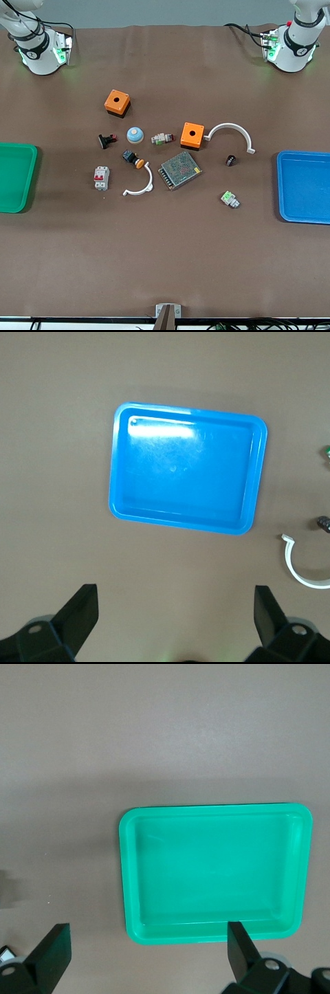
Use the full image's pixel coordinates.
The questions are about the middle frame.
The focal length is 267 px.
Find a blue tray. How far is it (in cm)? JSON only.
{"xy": [113, 470], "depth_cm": 60.6}
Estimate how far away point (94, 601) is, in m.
0.147
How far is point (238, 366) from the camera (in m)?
0.571
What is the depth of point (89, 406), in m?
0.609
